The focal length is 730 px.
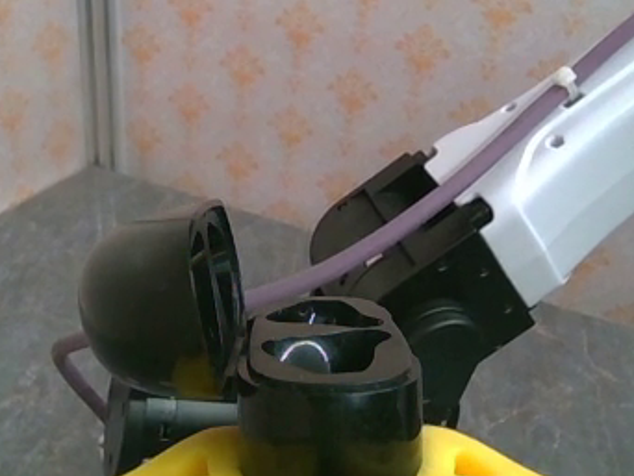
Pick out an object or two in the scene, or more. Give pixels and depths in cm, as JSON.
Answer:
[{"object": "domed lid", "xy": [154, 304], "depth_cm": 7.5}]

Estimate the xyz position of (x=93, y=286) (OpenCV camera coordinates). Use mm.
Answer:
(-24, 5, 79)

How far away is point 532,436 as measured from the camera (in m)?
0.598

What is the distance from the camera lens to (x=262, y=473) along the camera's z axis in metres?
0.076

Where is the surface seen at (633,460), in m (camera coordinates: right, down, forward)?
(0.252, 0.177, 0.583)

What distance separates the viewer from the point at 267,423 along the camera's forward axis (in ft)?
0.243

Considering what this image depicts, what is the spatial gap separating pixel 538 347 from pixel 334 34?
390 millimetres

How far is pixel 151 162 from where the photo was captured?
97.2 centimetres

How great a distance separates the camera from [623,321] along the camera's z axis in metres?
0.798

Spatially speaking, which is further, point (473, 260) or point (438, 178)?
point (438, 178)

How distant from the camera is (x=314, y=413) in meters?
0.072

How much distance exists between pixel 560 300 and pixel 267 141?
38.8cm

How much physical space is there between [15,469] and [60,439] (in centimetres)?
3.7

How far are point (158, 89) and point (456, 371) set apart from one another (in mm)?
740

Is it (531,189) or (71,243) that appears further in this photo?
(71,243)

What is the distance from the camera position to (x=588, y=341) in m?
0.711

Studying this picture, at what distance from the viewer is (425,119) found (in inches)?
31.22

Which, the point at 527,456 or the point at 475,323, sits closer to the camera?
the point at 475,323
